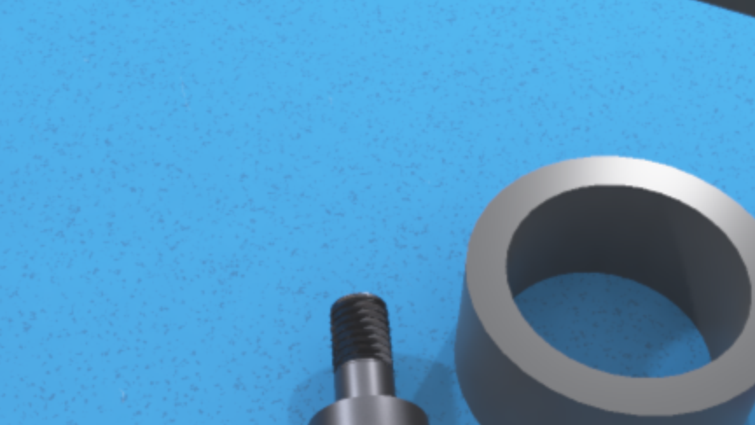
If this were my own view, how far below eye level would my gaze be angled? 49°
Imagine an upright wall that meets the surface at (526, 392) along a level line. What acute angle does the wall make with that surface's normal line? 90°
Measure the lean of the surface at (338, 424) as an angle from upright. 59°
